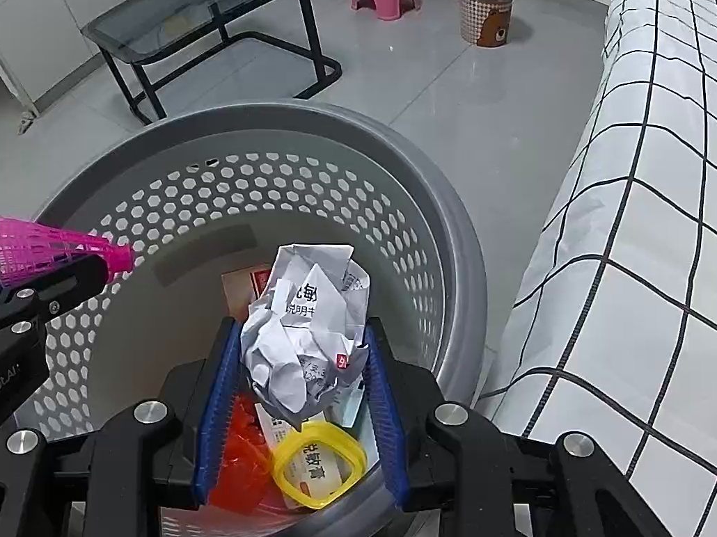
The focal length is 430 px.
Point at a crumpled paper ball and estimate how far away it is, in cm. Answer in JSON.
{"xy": [306, 324], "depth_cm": 10.6}
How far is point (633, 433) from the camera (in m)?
0.09
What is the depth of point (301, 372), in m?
0.10
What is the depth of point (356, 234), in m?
0.29
